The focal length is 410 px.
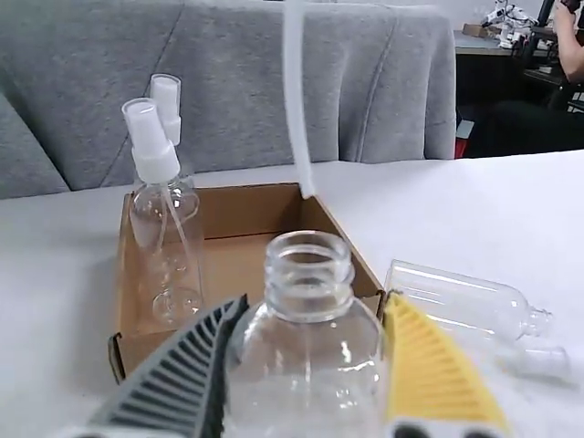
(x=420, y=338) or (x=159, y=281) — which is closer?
(x=420, y=338)

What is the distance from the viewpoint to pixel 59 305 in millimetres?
285

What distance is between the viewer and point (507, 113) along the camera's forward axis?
1747 mm

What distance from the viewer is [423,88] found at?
0.49m

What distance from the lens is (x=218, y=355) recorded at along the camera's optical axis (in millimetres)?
120

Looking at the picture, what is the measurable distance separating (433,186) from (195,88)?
0.28 metres

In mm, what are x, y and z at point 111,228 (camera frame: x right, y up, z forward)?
(-161, -7, 368)

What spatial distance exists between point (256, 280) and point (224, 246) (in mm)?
51

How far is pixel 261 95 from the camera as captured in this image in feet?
1.42

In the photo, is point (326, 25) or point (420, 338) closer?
point (420, 338)

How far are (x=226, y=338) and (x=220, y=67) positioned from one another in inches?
13.24

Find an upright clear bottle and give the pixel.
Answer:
(307, 309)

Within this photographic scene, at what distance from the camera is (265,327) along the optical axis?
0.418ft

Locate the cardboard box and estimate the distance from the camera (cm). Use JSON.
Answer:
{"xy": [239, 198], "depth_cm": 35.2}

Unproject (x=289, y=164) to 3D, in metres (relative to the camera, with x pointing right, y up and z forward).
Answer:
(-0.004, 0.067, 0.490)

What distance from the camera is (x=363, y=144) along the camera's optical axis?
0.52 meters

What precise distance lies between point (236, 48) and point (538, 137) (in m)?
1.67

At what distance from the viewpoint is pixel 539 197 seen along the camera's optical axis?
1.479 feet

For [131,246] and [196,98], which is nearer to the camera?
[131,246]

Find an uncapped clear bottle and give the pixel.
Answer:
[465, 297]
